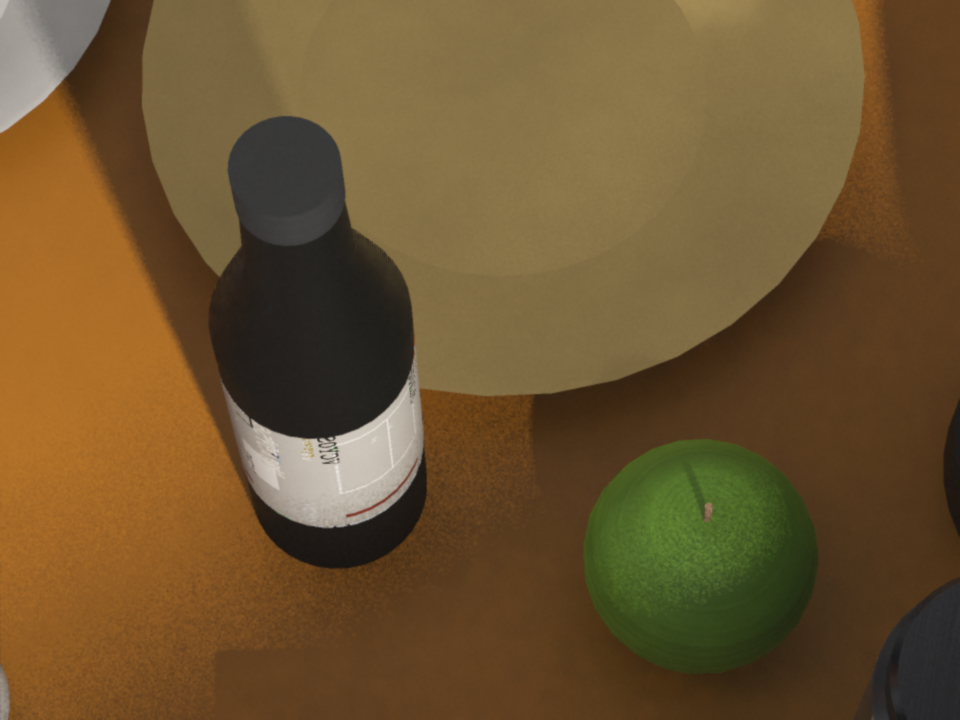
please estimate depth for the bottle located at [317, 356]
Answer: 77 centimeters
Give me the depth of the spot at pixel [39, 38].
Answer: 98 centimeters
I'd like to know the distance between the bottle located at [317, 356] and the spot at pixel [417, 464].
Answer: 12 centimeters
